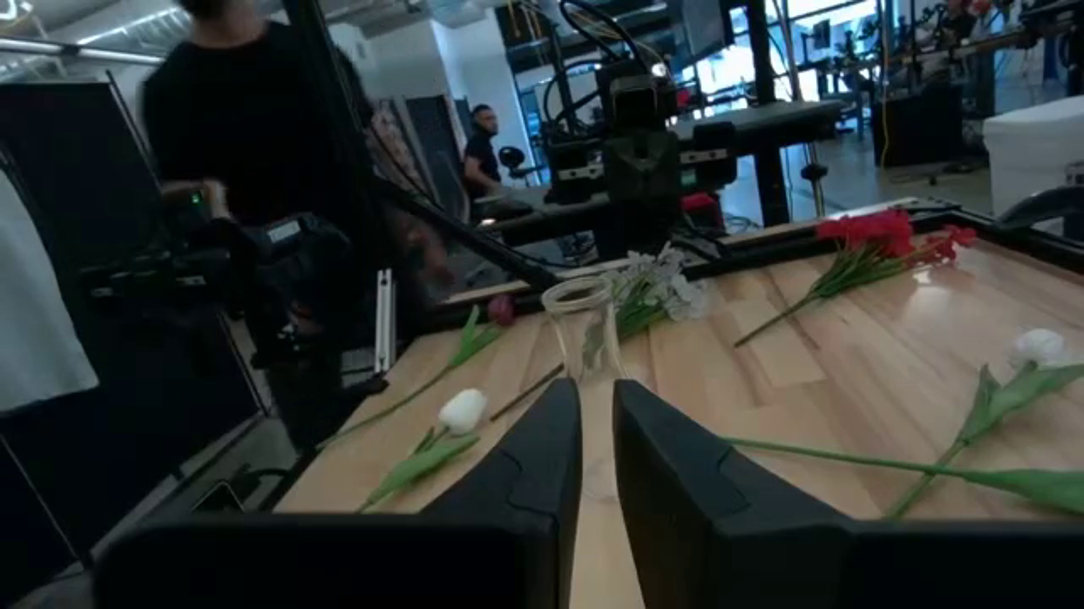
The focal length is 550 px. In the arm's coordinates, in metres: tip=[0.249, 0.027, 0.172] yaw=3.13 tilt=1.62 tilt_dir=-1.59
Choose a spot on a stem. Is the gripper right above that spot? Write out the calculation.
Stem: at (905, 501)
Where the gripper would land: below the image
Gap right in the image ≈ 0.142 m
Gap up in the image ≈ 0.158 m
Image right, in the arm's axes = (cos(yaw), sin(yaw)) = (cos(3.13), sin(3.13)) = (-1.000, 0.012)
Image up, in the arm's axes = (-sin(yaw), cos(yaw)) = (-0.012, -1.000)
Move = gap right · image right + gap up · image up = 0.142 · (-1.000, 0.012) + 0.158 · (-0.012, -1.000) = (-0.144, -0.156) m
New position = tip + move = (0.249, 0.027) + (-0.144, -0.156) = (0.105, -0.129) m
Distance to move = √((-0.144)² + (-0.156)²) = 0.212 m
Lined up (within 0.02 m)? 0.212 ≥ 0.02, so no
